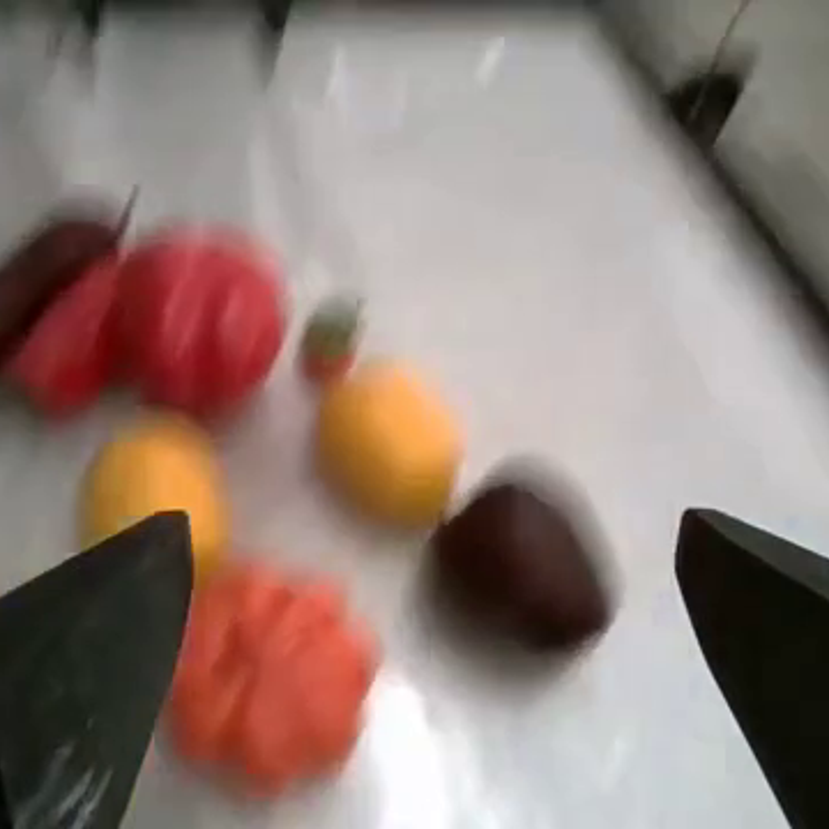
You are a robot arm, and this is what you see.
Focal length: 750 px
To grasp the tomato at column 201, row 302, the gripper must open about 75 mm.
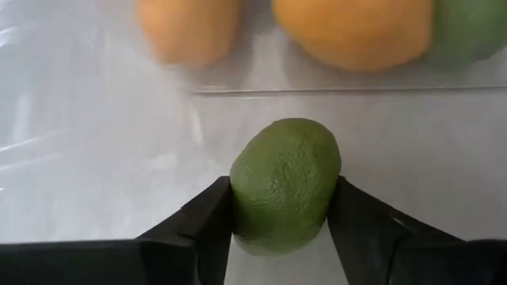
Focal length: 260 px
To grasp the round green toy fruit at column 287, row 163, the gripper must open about 36 mm.
